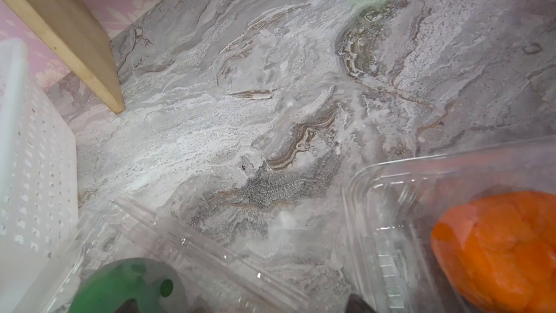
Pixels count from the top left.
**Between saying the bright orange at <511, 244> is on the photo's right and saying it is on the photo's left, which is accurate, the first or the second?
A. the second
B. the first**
B

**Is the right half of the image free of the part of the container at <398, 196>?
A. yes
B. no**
B

